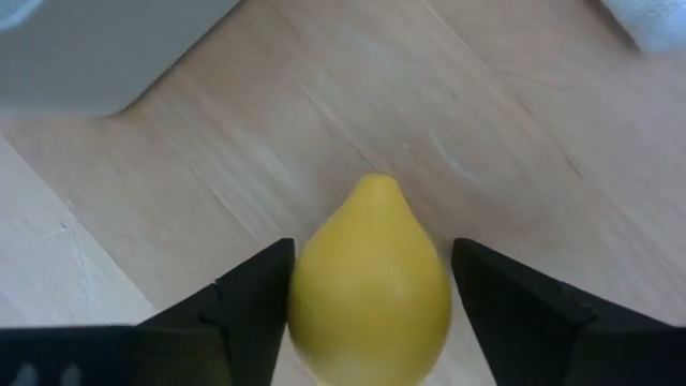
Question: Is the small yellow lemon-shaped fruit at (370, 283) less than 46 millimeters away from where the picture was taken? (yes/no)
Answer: no

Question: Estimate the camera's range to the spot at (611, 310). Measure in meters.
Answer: 0.063 meters from the camera.

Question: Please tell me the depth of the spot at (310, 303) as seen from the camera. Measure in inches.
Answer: The spot at (310, 303) sits about 3.5 inches away.

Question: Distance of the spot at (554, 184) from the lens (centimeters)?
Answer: Roughly 10.5 centimeters.

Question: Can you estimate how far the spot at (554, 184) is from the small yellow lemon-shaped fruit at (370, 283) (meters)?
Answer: It's about 0.066 meters.

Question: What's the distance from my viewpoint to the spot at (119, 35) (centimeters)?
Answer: The depth is 8.4 centimeters.

